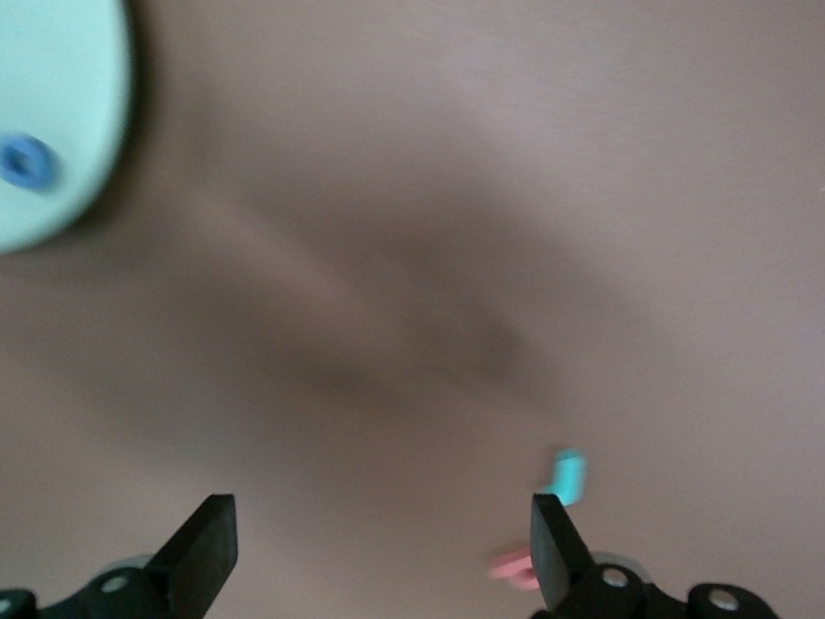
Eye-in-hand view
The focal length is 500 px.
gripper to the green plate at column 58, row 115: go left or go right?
left
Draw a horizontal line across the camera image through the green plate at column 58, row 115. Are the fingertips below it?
yes
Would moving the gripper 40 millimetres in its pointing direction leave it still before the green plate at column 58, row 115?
yes
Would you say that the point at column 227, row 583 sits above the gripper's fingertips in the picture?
no
